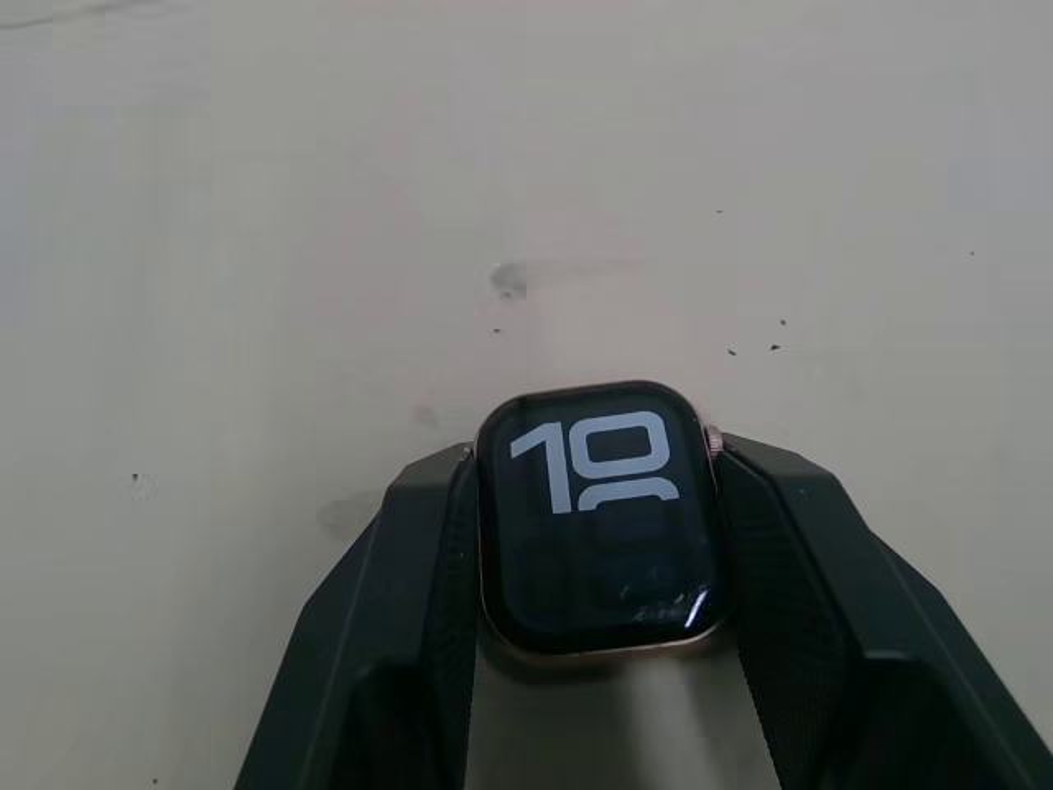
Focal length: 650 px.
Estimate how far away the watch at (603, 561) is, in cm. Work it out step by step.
Real size ≈ 3.7 cm
Edges: (591, 388), (611, 658)
Apparent size = √((611 - 591)² + (658 - 388)²) = 271 px
Distance from the camera = focal length × real size / apparent size = 650 × 3.7 / 271 = 8.9 cm
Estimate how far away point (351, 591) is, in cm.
6.5
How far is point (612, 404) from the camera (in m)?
0.095
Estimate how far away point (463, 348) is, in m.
0.121
